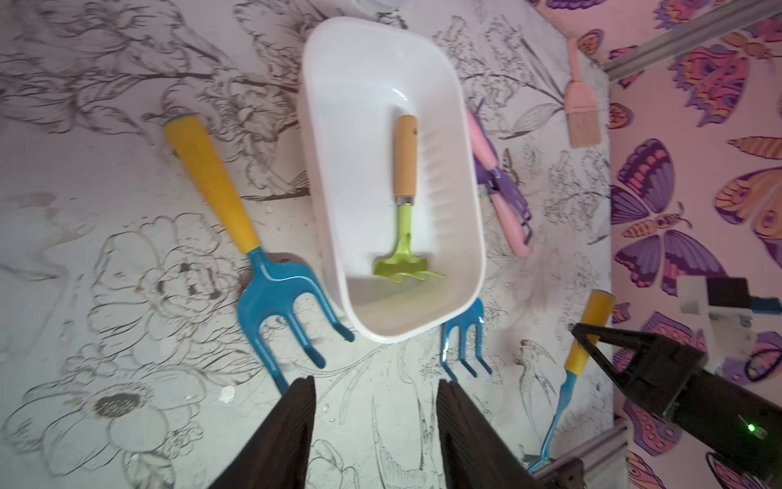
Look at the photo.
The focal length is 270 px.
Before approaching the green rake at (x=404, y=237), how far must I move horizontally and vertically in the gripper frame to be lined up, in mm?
Go 29 millimetres right and 44 millimetres down.

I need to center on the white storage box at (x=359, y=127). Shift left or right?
Left, as far as I can tell.

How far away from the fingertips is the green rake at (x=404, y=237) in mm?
My estimate: 210 millimetres.

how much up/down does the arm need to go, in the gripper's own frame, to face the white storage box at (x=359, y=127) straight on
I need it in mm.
Nudge it 57 millimetres up.

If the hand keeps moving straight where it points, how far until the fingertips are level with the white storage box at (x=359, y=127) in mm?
239 millimetres or so.

